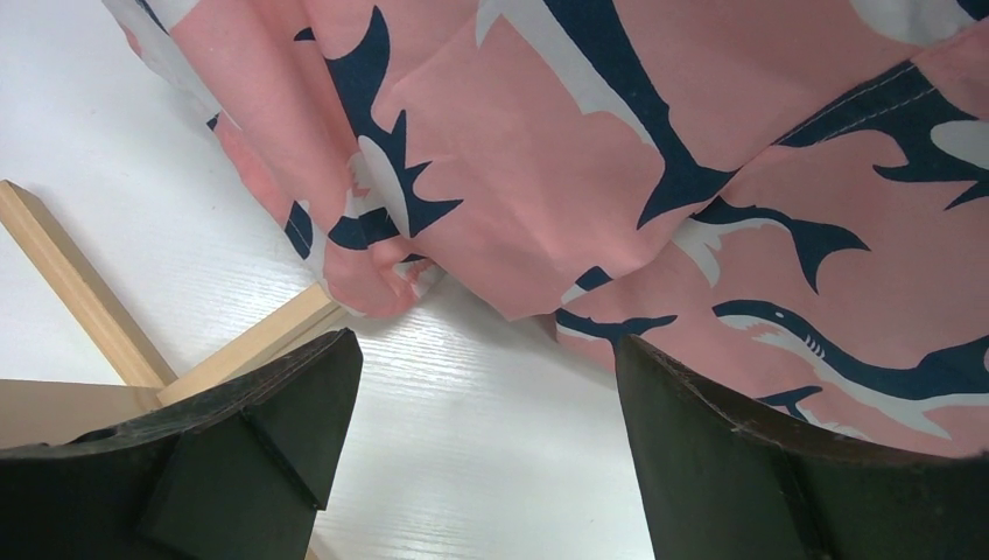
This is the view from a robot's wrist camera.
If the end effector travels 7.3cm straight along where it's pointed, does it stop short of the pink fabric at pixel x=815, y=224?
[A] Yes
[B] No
B
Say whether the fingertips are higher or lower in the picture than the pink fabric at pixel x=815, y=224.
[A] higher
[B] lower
B
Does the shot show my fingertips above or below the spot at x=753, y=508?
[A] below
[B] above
B
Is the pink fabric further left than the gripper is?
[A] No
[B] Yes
A
